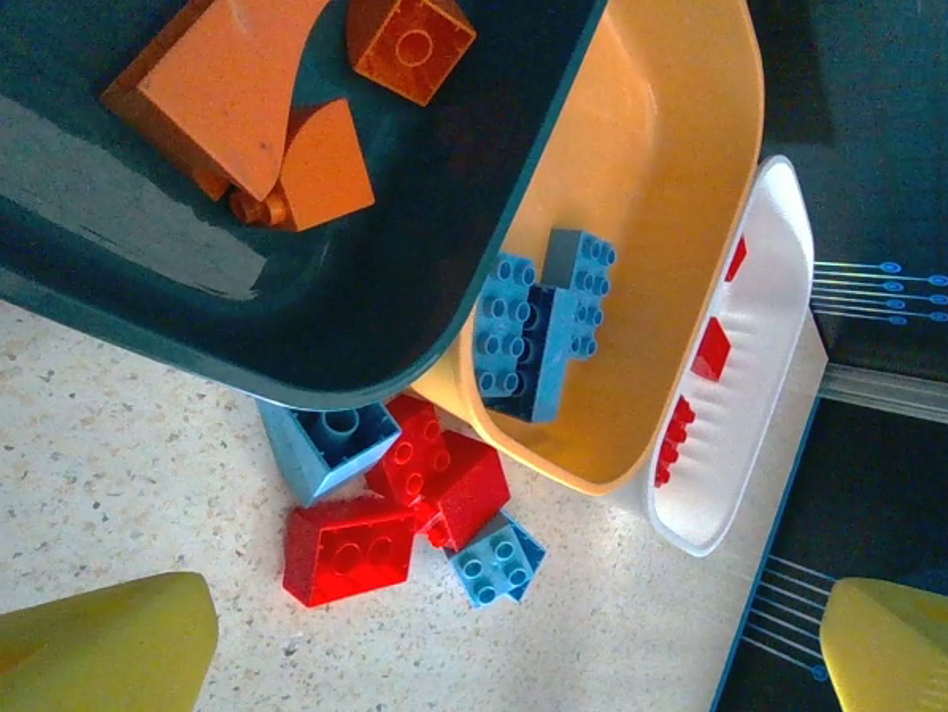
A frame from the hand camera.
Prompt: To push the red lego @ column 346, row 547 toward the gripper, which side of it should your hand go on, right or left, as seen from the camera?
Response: left

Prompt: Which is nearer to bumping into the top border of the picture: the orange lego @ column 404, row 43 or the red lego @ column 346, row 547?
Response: the orange lego

